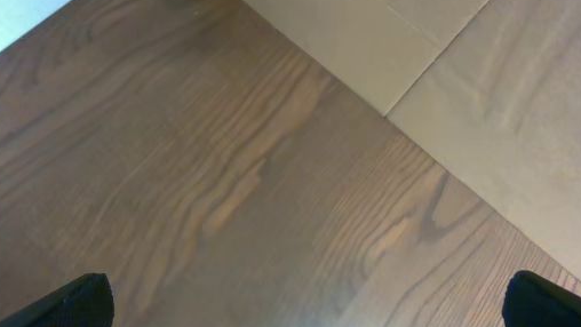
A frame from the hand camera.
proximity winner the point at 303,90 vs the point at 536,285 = point at 536,285
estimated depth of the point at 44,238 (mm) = 435
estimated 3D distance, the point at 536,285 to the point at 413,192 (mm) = 428
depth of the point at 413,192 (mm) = 489
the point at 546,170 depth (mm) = 364
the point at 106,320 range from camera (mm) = 95
